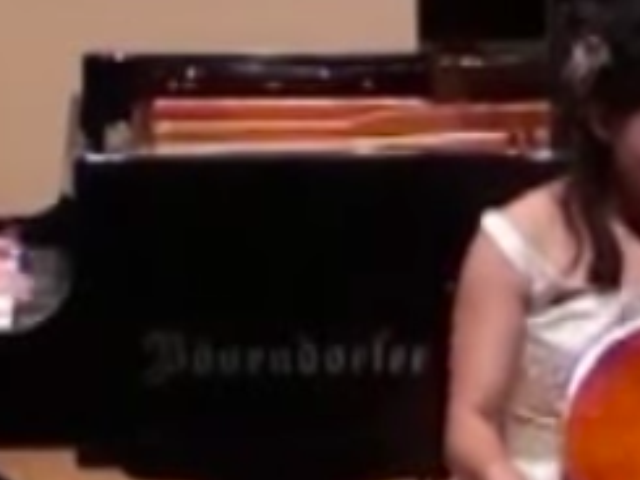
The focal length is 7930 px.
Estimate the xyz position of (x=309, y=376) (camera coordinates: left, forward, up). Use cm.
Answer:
(1, 811, -14)

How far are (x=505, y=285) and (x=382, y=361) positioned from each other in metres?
0.28

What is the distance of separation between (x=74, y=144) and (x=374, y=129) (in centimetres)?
34

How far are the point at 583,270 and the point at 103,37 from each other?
576cm

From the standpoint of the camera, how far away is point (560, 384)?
795cm

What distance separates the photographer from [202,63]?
9.39m

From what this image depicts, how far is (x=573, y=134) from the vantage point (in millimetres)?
8019

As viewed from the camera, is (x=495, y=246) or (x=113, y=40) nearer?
(x=495, y=246)

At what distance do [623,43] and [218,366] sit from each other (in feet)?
2.00

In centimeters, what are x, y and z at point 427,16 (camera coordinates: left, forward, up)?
(-13, 928, 26)

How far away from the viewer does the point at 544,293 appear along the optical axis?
26.0 feet

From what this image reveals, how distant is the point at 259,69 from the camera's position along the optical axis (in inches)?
368

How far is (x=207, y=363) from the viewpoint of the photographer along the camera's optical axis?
8.09 m

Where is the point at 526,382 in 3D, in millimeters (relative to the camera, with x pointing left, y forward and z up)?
(-207, 7976, -143)

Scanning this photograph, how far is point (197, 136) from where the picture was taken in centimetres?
890

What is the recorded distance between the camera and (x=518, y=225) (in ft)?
26.1

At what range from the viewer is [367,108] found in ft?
30.0

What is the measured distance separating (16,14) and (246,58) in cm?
427

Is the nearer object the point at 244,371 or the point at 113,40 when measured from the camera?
the point at 244,371

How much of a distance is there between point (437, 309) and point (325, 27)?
555 cm
